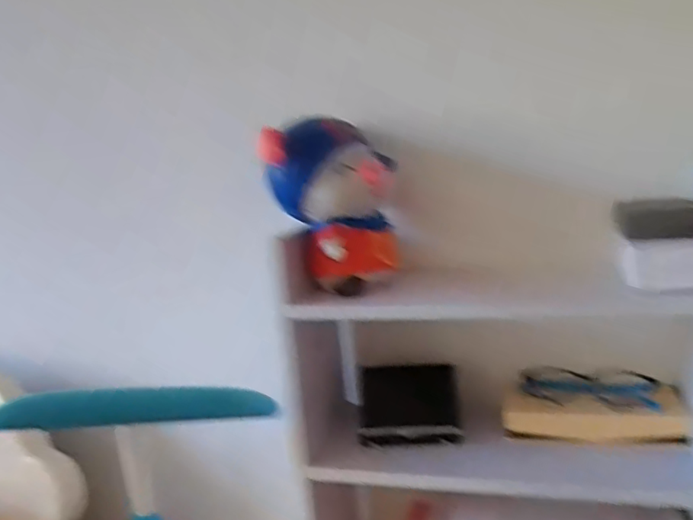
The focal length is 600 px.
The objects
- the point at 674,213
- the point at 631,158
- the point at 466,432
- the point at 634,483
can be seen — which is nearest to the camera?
the point at 674,213

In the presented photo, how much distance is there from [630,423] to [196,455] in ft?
1.74

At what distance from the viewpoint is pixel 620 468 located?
0.55m

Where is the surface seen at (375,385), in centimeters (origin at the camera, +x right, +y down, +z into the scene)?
(3.2, 13.6, 64.9)

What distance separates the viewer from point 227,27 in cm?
63.8

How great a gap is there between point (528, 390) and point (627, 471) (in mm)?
119

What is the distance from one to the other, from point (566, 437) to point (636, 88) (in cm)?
59.1

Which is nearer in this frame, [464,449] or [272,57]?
[464,449]

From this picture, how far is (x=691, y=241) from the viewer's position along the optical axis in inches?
19.59

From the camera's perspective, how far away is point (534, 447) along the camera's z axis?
0.58 meters

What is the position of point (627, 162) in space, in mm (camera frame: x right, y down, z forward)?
(440, -152, 924)

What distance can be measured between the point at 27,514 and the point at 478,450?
60.8cm

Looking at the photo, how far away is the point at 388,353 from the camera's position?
0.68m

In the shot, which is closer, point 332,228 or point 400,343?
point 332,228

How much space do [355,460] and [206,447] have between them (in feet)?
0.93

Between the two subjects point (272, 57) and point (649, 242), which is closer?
point (649, 242)

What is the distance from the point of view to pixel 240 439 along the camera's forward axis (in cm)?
81.3

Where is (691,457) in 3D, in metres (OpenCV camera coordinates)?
(0.312, 0.179, 0.532)

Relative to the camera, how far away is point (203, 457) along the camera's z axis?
79.3 cm

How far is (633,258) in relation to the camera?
0.53 metres

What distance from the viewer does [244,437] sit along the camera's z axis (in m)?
0.82

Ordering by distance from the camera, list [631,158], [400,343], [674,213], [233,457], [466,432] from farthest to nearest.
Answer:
[631,158] > [233,457] > [400,343] > [466,432] > [674,213]

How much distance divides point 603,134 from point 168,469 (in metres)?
0.80
